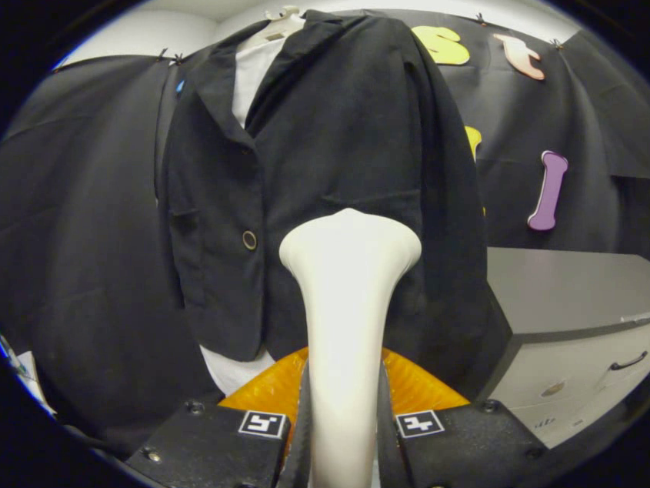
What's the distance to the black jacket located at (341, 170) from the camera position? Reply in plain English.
The z-distance from the camera to the black jacket located at (341, 170) is 9.2 in.
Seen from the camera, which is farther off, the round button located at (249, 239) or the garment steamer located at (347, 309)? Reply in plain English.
Between the round button located at (249, 239) and the garment steamer located at (347, 309), the one lying at greater depth is the round button.
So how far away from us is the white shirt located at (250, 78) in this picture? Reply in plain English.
Relative to the camera, the white shirt located at (250, 78) sits at a depth of 10.5 in.
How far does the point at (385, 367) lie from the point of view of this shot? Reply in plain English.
From the viewpoint of this photo, the point at (385, 367) is 4.2 in away.
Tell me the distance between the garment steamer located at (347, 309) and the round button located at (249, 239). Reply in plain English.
The 3D distance between the garment steamer located at (347, 309) and the round button located at (249, 239) comes to 7.4 in.
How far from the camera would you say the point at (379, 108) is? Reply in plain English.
Looking through the camera, the point at (379, 108) is about 8.5 in away.
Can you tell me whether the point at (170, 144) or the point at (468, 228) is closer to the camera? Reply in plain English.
Between the point at (170, 144) and the point at (468, 228), the one that comes first in depth is the point at (468, 228).
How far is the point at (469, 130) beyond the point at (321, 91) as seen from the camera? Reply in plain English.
The point at (469, 130) is more remote from the camera than the point at (321, 91) by 12.7 in.
